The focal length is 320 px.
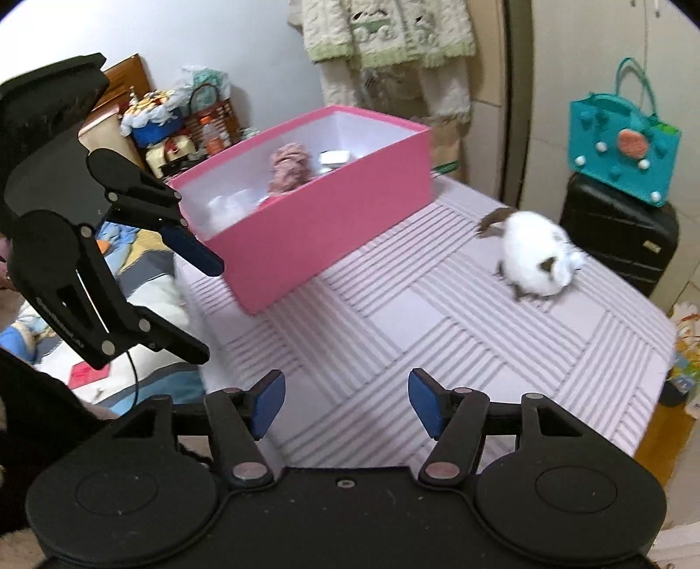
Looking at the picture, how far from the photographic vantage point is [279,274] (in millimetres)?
332

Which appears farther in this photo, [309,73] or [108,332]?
[309,73]

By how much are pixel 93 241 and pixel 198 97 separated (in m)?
1.262

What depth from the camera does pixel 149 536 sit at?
0.034 metres

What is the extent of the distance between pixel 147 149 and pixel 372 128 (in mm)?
1070

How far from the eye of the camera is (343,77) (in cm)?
83.5

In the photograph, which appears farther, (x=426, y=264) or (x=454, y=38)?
(x=454, y=38)

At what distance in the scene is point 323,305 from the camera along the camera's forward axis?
0.337 m

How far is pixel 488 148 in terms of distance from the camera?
3.704 ft

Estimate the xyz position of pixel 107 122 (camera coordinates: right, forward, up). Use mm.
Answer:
(-920, 867, 702)

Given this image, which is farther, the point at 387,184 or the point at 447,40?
the point at 447,40

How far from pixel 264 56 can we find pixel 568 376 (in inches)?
61.96

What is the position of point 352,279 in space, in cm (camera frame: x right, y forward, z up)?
(0.9, 35.5, 2.7)

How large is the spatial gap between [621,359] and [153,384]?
765 millimetres

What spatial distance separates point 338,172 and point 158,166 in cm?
108.4

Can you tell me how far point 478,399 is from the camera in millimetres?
92

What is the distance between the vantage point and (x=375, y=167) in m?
0.324

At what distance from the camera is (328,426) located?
254mm

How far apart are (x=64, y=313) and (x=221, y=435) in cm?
10.7

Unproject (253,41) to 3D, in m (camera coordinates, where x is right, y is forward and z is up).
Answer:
(-0.399, 1.048, 1.152)

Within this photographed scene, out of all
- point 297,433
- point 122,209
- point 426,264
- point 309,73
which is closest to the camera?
point 122,209

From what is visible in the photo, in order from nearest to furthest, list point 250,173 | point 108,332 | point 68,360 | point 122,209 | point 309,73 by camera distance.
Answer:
point 108,332 < point 122,209 < point 250,173 < point 68,360 < point 309,73

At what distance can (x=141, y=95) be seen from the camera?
912 millimetres
